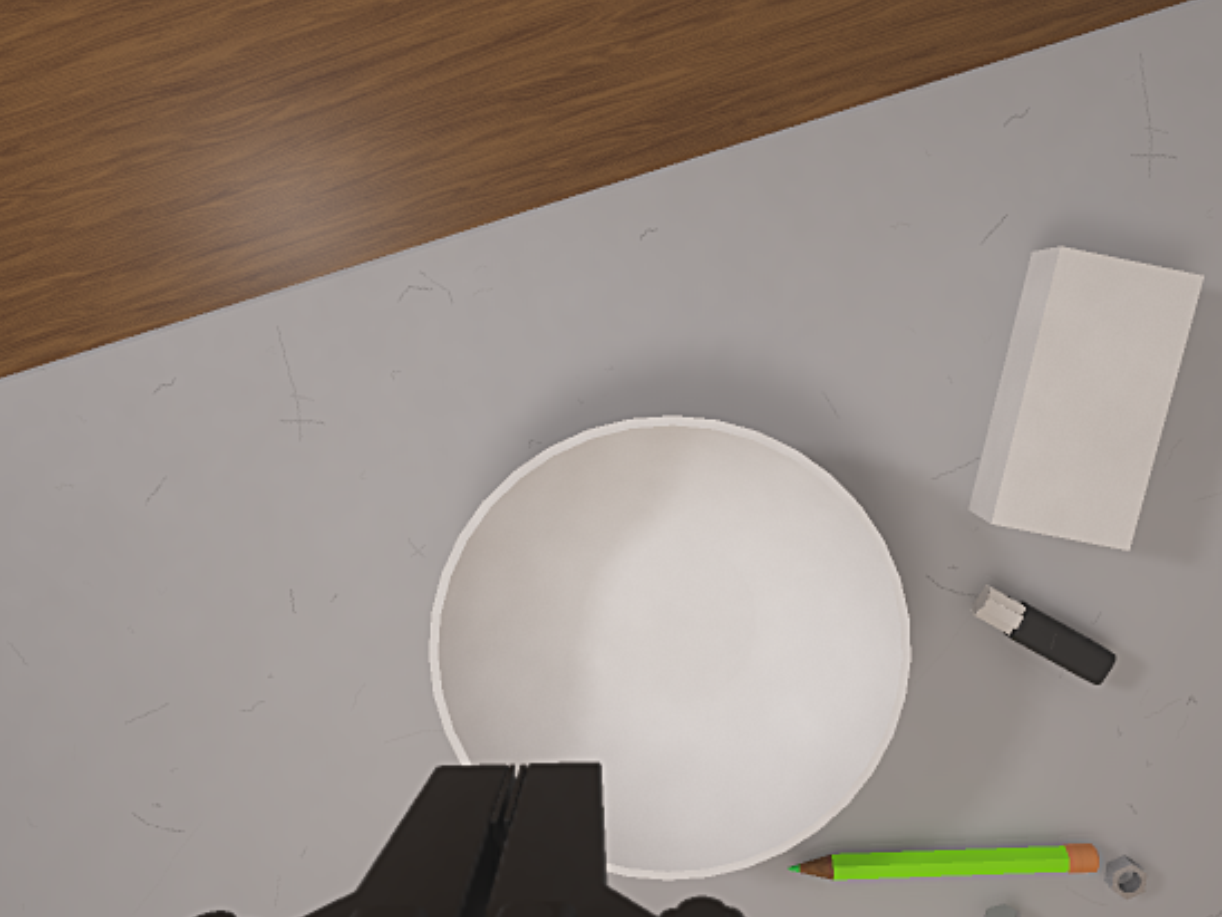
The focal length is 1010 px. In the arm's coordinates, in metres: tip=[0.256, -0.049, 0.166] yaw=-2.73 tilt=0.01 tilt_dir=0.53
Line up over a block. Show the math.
Block: at (1084, 396)
Where the gripper would land: (613, 495)
Error right in the picture ≈ 0.159 m
Error up in the picture ≈ 0.033 m
Picture right, in the arm's axes = (cos(yaw), sin(yaw)) = (cos(-2.73), sin(-2.73)) = (-0.916, -0.400)
Picture up, in the arm's axes = (-sin(yaw), cos(yaw)) = (0.400, -0.916)
Move = error right × picture right + error up × picture up = 0.159 × (-0.916, -0.400) + 0.033 × (0.400, -0.916) = (-0.132, -0.094) m
Target = tip + move = (0.256, -0.049) + (-0.132, -0.094) = (0.124, -0.143) m
Distance to move = √((-0.132)² + (-0.094)²) = 0.162 m
Lined up already (within 0.02 m)? 0.162 ≥ 0.02, so no
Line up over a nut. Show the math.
Nut: at (1131, 884)
Where the gripper would land: (613, 495)
Error right in the picture ≈ 0.195 m
Error up in the picture ≈ -0.158 m
Picture right, in the arm's axes = (cos(yaw), sin(yaw)) = (cos(-2.73), sin(-2.73)) = (-0.916, -0.400)
Picture up, in the arm's axes = (-sin(yaw), cos(yaw)) = (0.400, -0.916)
Move = error right × picture right + error up × picture up = 0.195 × (-0.916, -0.400) + (-0.158) × (0.400, -0.916) = (-0.242, 0.067) m
Target = tip + move = (0.256, -0.049) + (-0.242, 0.067) = (0.014, 0.018) m
Distance to move = √((-0.242)² + 0.067²) = 0.251 m
Lined up already (within 0.02 m)? 0.251 ≥ 0.02, so no
